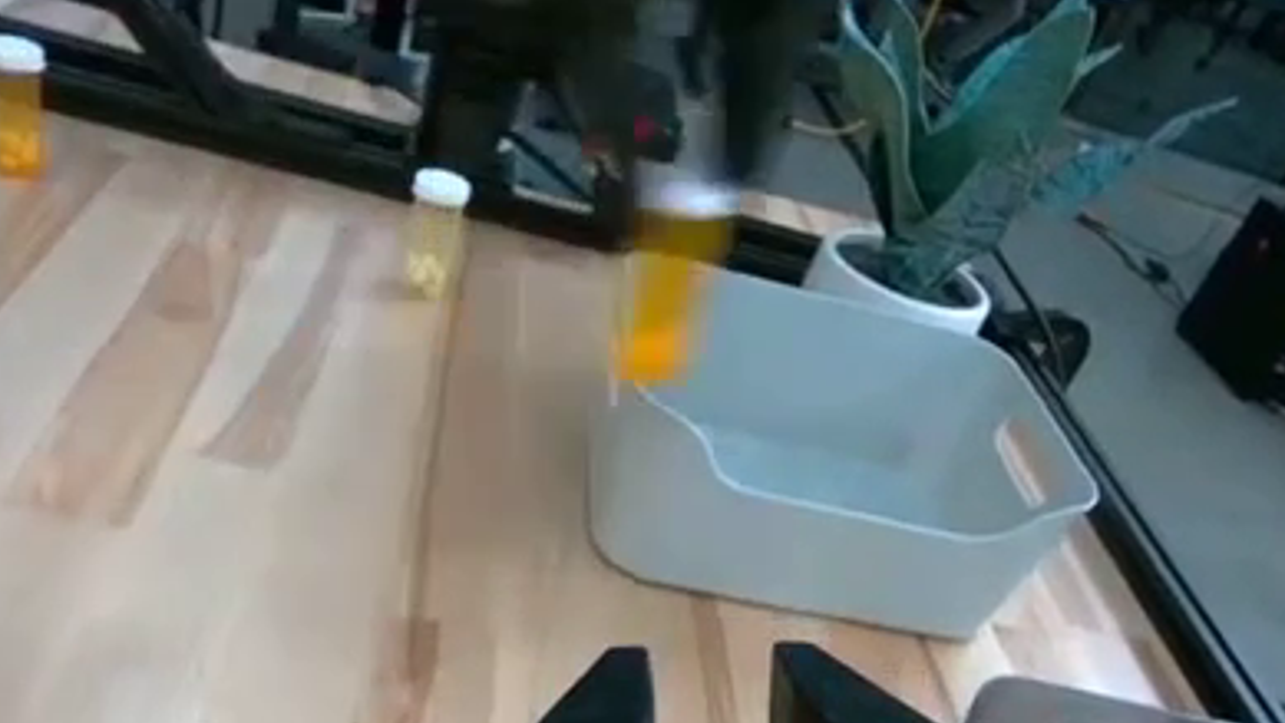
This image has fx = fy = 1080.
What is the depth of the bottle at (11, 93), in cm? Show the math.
True size: about 6.3 cm
Edges: (11, 37), (11, 176)
Apparent size = 176 - 37 = 139 px
Depth = focal length * true size / apparent size = 1080 * 6.3 / 139 = 48.9 cm
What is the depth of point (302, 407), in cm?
44.8
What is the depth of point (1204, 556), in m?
2.338
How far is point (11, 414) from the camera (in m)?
0.394
